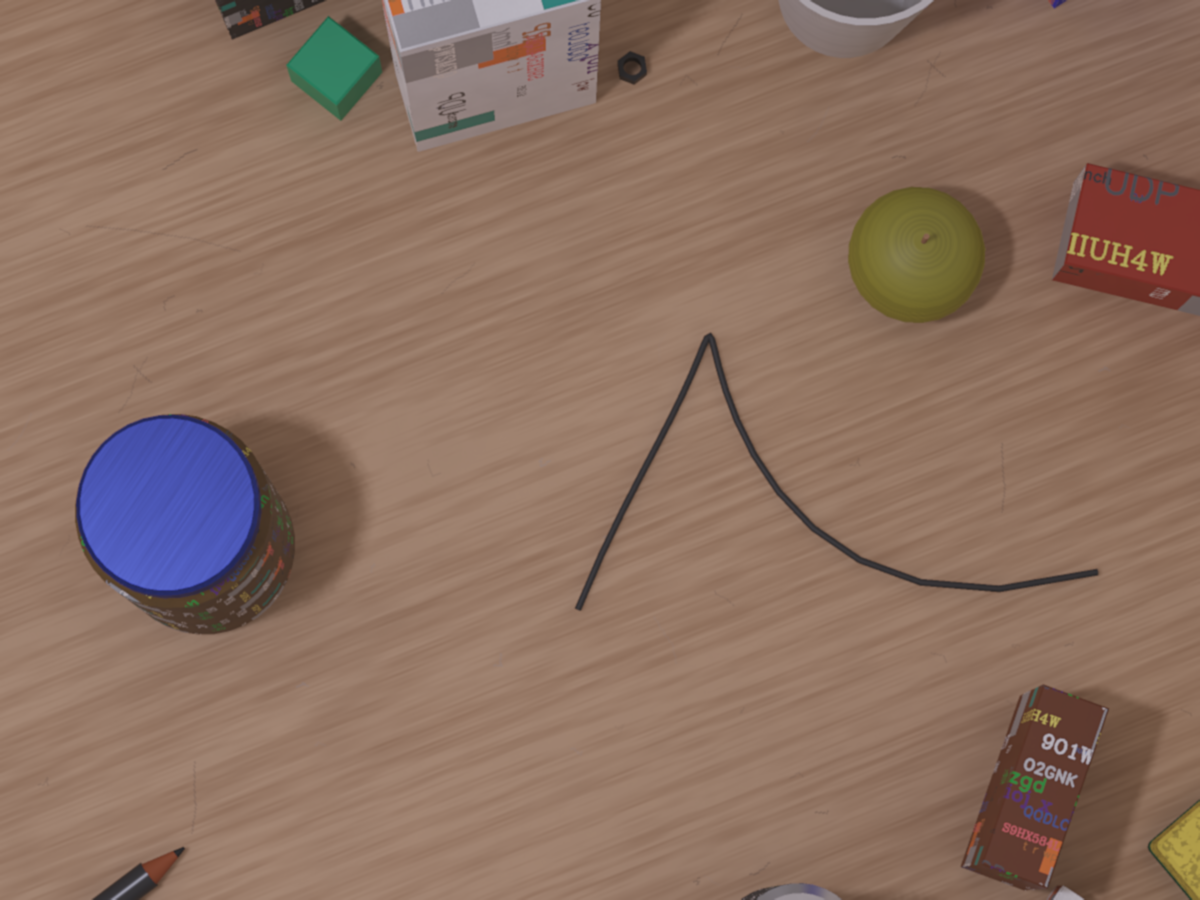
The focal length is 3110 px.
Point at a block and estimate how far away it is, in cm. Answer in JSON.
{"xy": [334, 68], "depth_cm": 142.2}
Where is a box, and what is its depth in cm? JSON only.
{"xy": [1034, 788], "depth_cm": 133.7}
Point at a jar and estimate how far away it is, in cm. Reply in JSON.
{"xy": [185, 524], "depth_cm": 127.1}
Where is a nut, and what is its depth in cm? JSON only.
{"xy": [636, 59], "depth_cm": 145.1}
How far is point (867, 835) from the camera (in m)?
1.403
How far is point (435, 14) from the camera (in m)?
1.283
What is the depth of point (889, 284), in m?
1.392
